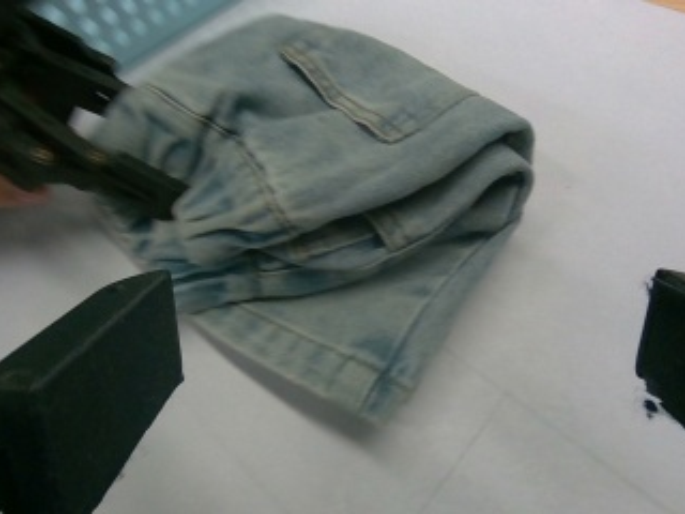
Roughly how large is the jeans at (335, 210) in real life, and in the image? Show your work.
Actual span ≈ 17.9 cm
Edges: (127, 93), (472, 288)
Span in the image = √((472 - 127)² + (288 - 93)²) = 396 px
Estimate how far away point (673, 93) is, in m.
0.278
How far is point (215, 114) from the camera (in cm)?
21.2
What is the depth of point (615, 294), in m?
0.213
